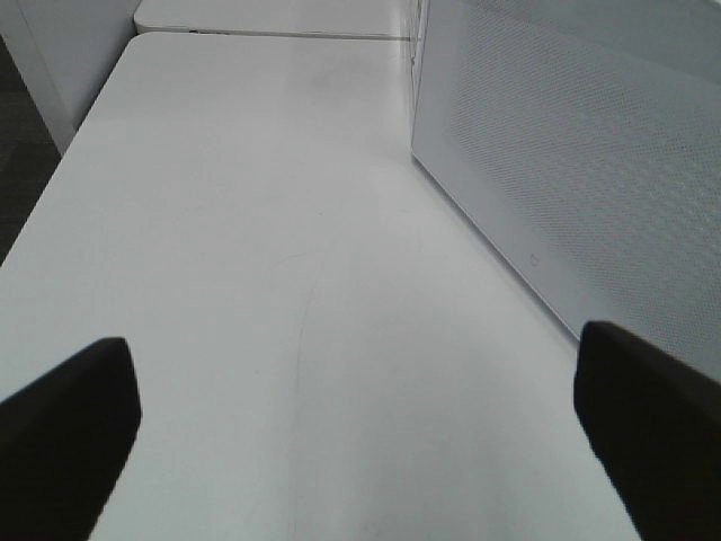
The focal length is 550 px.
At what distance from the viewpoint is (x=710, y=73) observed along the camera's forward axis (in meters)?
0.253

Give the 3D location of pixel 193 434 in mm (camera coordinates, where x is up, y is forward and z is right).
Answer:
(-121, 359, -106)

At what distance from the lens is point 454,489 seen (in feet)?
1.104

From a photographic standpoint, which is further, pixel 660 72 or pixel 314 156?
pixel 314 156

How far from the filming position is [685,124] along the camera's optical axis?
0.898 ft

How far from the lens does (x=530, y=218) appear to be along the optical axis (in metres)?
0.410

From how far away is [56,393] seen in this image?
9.3cm

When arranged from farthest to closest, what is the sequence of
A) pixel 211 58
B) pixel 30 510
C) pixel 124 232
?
1. pixel 211 58
2. pixel 124 232
3. pixel 30 510

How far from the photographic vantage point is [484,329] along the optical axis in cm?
41.4

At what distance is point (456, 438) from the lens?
0.358 metres

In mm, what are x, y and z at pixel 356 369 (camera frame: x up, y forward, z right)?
(-87, 391, -1)

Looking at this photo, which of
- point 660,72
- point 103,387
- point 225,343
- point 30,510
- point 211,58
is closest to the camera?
point 30,510

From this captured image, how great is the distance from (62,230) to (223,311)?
173 mm

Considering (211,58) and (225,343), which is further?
(211,58)

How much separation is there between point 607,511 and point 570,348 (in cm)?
11.1

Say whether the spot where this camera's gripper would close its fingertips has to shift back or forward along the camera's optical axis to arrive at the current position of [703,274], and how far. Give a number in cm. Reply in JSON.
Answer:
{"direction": "forward", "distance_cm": 17.1}

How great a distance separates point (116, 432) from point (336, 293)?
1.069 feet

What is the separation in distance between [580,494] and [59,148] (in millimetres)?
589

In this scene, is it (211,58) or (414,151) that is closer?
(414,151)

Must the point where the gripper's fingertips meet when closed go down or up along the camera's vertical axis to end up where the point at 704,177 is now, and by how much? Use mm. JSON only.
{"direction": "up", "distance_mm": 65}

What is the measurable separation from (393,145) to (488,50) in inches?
7.25

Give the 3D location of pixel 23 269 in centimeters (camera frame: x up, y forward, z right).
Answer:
(-1.9, 45.1, -27.0)

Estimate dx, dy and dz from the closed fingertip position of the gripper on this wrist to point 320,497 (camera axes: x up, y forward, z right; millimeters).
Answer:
(-118, 212, -22)

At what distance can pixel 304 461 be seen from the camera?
0.347 m

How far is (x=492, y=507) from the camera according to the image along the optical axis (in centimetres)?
33.0

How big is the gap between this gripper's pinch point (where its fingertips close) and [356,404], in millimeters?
263
